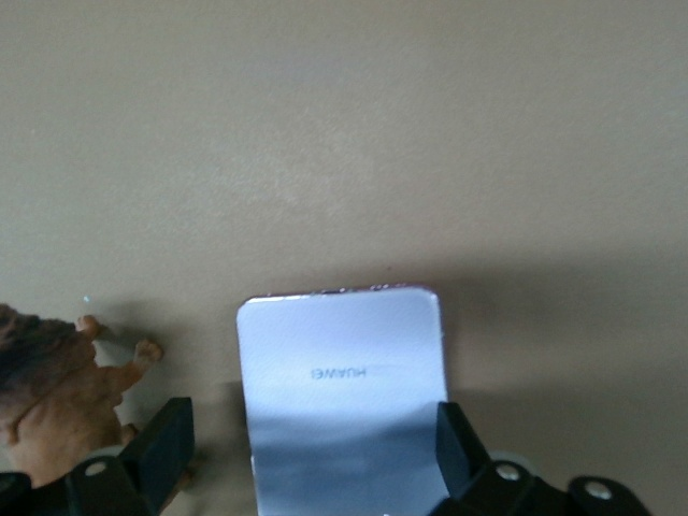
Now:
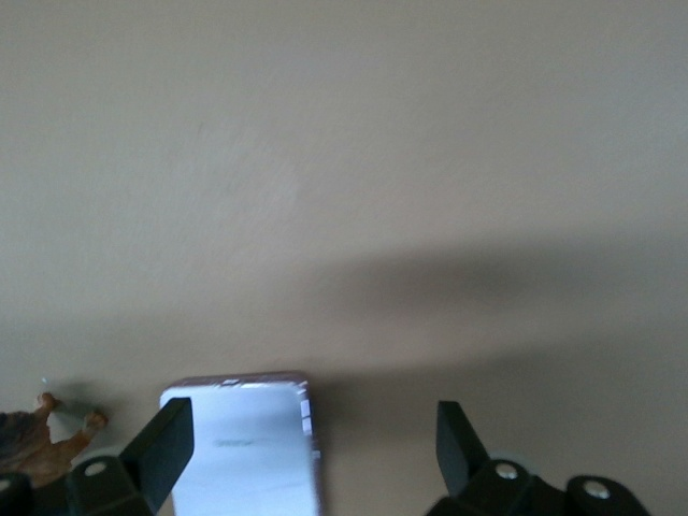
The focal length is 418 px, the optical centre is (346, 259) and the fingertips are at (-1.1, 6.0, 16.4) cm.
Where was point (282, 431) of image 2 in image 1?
[411, 353]
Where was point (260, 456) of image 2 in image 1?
[378, 390]
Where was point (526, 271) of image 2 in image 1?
out of view
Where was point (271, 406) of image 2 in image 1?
[394, 320]
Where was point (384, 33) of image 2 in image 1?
out of view
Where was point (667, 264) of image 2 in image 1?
out of view
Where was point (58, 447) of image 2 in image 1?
[105, 372]
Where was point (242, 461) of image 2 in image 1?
[351, 397]
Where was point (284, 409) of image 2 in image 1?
[413, 322]
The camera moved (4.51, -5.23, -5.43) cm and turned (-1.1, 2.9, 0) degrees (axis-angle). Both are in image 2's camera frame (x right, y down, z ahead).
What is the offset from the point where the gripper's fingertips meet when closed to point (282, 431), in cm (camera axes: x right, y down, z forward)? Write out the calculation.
Match in image 1: (411, 353)
Lens distortion: small
Without the rotation = (411, 353) rotated by (1.1, -2.9, 0) degrees = (389, 344)
Parallax in x = 389 - 282 = 107 px
Pixels from centre = 389 - 346 = 43 px
Depth = (focal length * move right - pixels from centre * move ahead) / parallax = (418 * 4.51 - 43 * (-5.43)) / 107 = (1885.18 - (-233.49)) / 107 = 2118.67 / 107 = 19.8 cm
Right of the camera = (x - centre x) * depth / focal length = (282 - 346) * 19.8 / 418 = -3.0 cm
Down from the camera = (y - centre y) * depth / focal length = (431 - 259) * 19.8 / 418 = 8.1 cm
From the fingertips = (right, down, depth) - fingertips = (-3.0, 8.1, 19.8) - (-1.1, 6.0, 16.4) = (-1.9, 2.1, 3.4) cm
Between the fingers? no
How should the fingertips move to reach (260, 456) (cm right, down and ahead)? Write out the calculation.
Match in image 1: (378, 390)
Lens distortion: small
Without the rotation = (378, 390) rotated by (1.1, -2.9, 0) degrees = (357, 381)
Parallax in x = 357 - 260 = 97 px
Pixels from centre = 357 - 346 = 11 px
Depth = (focal length * move right - pixels from centre * move ahead) / parallax = (418 * 4.51 - 11 * (-5.43)) / 97 = (1885.18 - (-59.73)) / 97 = 1944.91 / 97 = 20.1 cm
Right of the camera = (x - centre x) * depth / focal length = (260 - 346) * 20.1 / 418 = -4.1 cm
Down from the camera = (y - centre y) * depth / focal length = (456 - 259) * 20.1 / 418 = 9.5 cm
From the fingertips = (right, down, depth) - fingertips = (-4.1, 9.5, 20.1) - (-1.1, 6.0, 16.4) = (-3.0, 3.5, 3.7) cm
Between the fingers? no
